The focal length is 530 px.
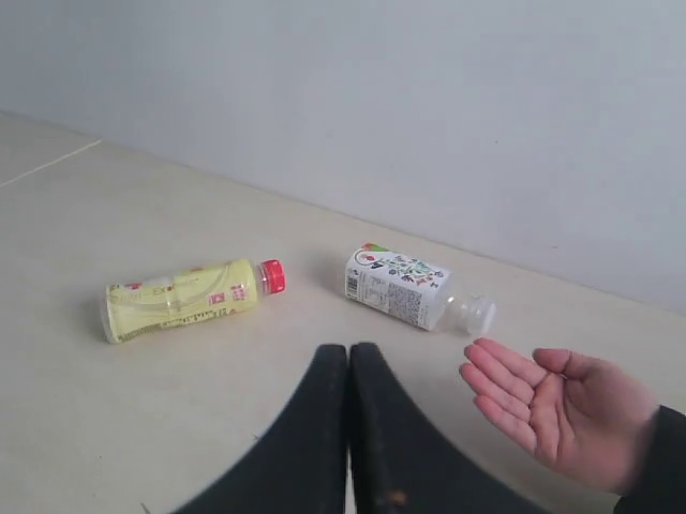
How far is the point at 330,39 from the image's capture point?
2.233ft

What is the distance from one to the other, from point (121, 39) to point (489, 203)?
65.1 centimetres

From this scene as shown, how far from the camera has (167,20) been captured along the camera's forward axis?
808 mm

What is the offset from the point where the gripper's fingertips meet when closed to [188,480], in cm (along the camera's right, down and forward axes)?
(-13.3, 17.6, 33.7)

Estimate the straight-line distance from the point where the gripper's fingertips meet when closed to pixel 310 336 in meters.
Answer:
0.49

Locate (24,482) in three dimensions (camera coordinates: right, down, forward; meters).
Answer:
(-0.271, 0.211, 0.455)

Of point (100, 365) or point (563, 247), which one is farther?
point (563, 247)

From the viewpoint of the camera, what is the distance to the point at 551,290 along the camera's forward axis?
67.2 cm

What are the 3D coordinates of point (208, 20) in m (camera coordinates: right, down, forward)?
(-0.191, -0.311, 0.767)

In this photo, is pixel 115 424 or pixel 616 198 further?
pixel 616 198

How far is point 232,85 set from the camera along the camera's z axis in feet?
2.65

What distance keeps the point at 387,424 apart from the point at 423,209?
2.213 feet

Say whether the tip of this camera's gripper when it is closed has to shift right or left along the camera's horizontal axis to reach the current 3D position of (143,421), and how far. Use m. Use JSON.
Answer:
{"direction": "left", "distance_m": 0.190}

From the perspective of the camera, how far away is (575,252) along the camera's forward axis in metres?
0.66

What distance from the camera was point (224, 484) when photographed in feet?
0.22

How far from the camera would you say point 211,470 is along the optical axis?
0.47m

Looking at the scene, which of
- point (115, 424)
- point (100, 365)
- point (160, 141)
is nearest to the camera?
point (115, 424)

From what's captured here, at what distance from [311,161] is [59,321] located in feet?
1.31

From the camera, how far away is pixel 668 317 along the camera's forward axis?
0.63m

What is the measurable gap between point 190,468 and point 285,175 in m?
0.49

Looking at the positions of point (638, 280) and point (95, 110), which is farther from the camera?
point (95, 110)

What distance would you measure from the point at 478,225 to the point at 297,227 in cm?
26.5

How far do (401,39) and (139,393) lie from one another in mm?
489

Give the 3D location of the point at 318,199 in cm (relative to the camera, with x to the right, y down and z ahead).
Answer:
(-3.5, -5.9, 84.2)

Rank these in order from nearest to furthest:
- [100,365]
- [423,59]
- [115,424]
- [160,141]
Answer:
[115,424], [100,365], [423,59], [160,141]

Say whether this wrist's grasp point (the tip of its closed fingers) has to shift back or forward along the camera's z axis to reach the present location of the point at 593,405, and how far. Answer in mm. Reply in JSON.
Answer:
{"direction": "forward", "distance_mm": 267}

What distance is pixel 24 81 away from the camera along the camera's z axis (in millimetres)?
1105
